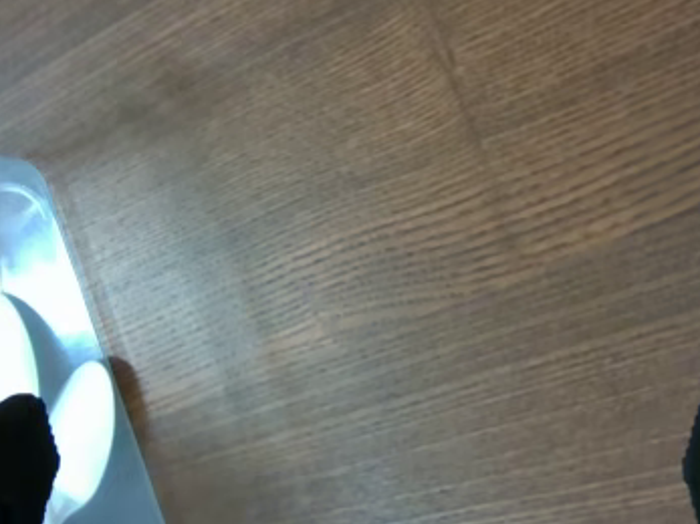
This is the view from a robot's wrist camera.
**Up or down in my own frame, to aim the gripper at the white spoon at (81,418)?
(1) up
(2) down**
(2) down

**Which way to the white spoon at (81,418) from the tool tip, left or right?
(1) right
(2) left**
(2) left

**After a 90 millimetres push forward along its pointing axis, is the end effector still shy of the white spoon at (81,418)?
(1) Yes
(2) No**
(1) Yes

